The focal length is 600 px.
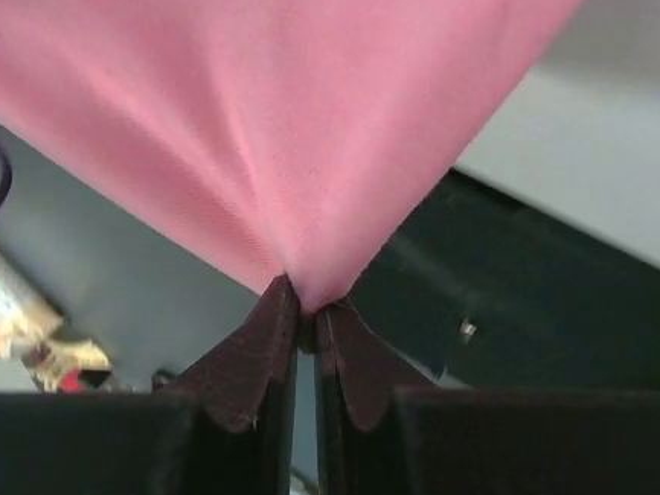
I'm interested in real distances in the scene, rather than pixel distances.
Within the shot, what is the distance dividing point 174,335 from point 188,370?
0.462 metres

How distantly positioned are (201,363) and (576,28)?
148 mm

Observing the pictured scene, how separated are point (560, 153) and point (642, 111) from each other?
0.031 m

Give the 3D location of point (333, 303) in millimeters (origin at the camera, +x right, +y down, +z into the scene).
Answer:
(1, 11, 120)

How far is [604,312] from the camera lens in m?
0.245

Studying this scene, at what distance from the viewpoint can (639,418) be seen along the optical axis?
33mm

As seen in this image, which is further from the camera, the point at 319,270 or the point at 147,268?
the point at 147,268

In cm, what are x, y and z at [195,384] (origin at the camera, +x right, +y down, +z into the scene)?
(-1.8, 1.8, 8.0)

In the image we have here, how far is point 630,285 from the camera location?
0.229m

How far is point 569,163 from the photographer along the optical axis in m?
0.206

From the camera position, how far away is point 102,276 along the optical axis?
52.1cm

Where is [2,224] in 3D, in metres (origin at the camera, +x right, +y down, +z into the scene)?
(-0.319, -0.022, 0.574)

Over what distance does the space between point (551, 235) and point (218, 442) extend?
0.211 meters

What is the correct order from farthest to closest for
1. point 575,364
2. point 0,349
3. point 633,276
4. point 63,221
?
point 0,349
point 63,221
point 575,364
point 633,276

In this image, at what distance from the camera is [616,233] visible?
216mm

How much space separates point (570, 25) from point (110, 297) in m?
0.480

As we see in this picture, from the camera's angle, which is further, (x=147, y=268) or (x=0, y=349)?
(x=0, y=349)

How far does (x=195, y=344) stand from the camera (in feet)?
1.691

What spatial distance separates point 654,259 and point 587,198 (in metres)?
0.033

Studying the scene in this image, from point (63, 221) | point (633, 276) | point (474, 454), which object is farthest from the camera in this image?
point (63, 221)

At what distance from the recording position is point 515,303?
0.268 meters

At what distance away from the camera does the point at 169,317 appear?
504mm

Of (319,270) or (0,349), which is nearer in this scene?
(319,270)
